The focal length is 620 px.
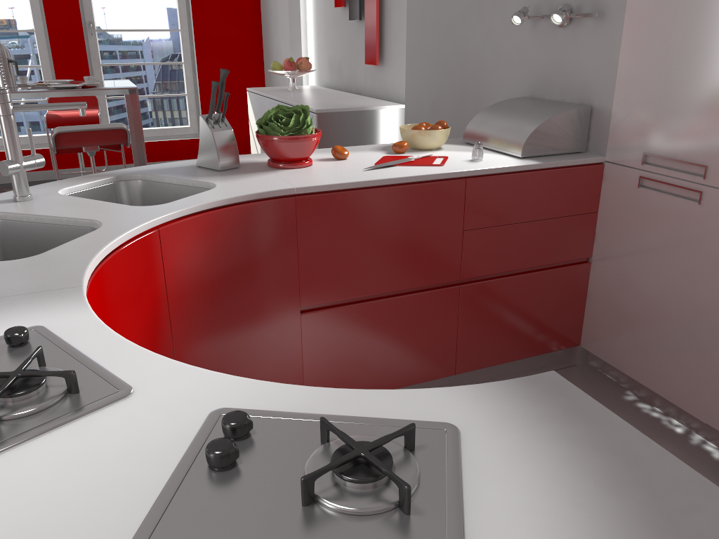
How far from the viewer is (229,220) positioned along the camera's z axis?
1785 mm

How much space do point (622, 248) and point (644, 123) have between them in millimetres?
452

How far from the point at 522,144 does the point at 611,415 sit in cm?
166

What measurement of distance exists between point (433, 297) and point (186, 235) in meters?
0.92

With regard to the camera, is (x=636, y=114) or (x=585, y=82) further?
(x=585, y=82)

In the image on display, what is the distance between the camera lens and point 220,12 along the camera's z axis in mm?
6157

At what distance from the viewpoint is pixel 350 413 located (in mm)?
760

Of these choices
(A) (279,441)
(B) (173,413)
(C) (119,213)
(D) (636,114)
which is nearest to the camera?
(A) (279,441)

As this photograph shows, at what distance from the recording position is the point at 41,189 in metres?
1.87

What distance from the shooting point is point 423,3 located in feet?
11.0

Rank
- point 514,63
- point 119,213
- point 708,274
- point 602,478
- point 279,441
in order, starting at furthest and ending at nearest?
point 514,63 → point 708,274 → point 119,213 → point 279,441 → point 602,478

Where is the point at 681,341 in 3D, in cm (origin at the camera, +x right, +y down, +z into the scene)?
(109, 24, 211)

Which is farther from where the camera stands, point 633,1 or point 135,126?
point 135,126

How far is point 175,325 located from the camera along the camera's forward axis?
1.70 m

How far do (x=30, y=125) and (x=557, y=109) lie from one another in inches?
211

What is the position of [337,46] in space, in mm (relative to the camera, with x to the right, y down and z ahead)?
(-182, -1832, 5117)

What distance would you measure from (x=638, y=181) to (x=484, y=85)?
1.03 m

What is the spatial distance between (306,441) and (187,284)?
111cm

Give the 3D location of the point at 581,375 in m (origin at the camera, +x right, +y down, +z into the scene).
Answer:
(0.90, 0.43, 2.54)

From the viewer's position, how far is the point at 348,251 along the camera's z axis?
2017 mm

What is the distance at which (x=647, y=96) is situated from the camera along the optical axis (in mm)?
2098

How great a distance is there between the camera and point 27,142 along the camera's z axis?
596cm

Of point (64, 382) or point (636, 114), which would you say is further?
point (636, 114)
